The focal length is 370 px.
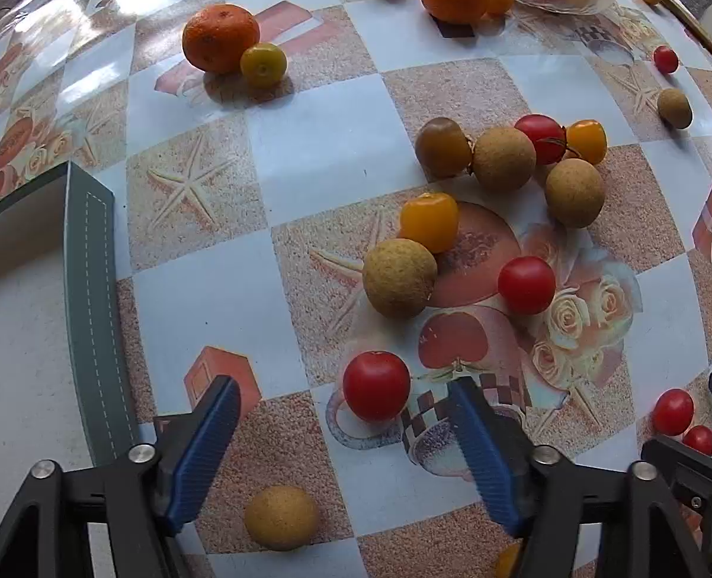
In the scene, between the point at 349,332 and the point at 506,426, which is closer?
the point at 506,426

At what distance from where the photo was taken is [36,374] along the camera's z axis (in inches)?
5.01

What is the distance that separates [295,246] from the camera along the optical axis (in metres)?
0.139

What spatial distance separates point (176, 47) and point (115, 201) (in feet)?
0.339

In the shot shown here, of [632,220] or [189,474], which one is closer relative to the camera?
[189,474]

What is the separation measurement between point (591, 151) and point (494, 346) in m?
0.097

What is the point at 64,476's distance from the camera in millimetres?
58

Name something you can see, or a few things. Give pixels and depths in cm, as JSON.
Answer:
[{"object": "brown longan", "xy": [282, 517], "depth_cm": 10.3}, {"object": "red cherry tomato", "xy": [375, 386], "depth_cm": 11.2}]

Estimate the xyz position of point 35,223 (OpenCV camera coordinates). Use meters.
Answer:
(-0.169, -0.034, 0.135)

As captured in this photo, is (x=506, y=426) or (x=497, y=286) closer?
(x=506, y=426)

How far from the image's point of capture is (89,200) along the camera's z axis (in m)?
0.122

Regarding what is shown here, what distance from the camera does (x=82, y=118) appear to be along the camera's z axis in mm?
157

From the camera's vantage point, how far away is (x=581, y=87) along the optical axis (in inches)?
5.95

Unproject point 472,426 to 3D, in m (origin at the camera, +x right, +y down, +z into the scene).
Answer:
(0.032, 0.038, 0.093)

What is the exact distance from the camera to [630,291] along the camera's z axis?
132 millimetres

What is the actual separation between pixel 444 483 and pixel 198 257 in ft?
0.435

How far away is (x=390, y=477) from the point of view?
0.124 m

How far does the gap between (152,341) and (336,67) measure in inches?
5.96
